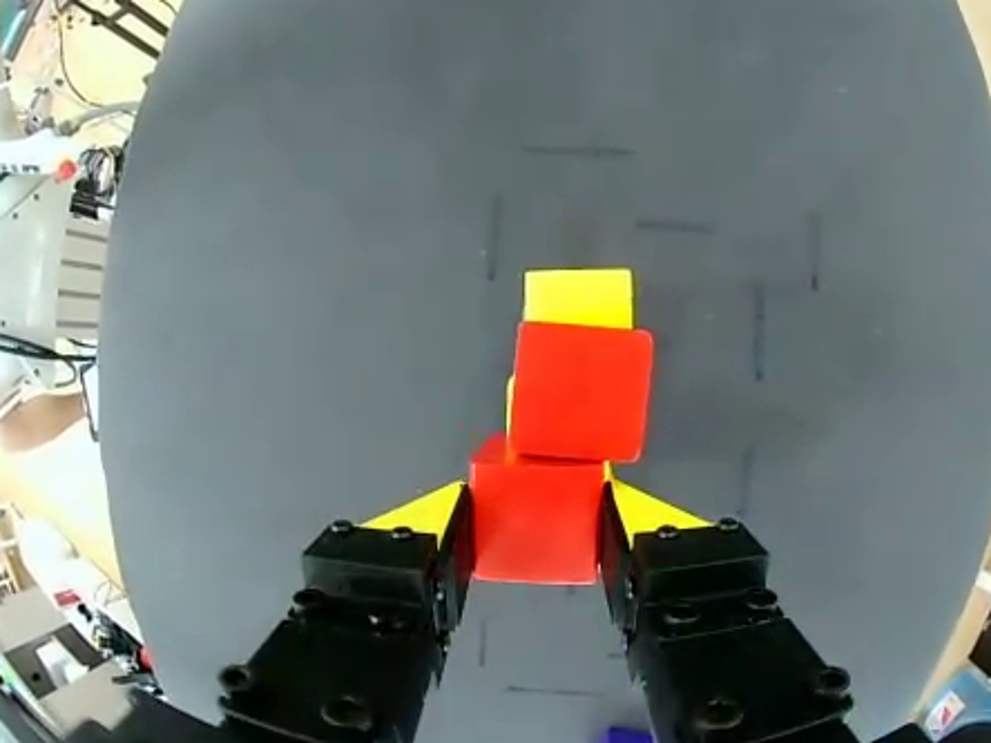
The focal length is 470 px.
Determine the physical width of the red cube at (579, 375).
=> 2.9 centimeters
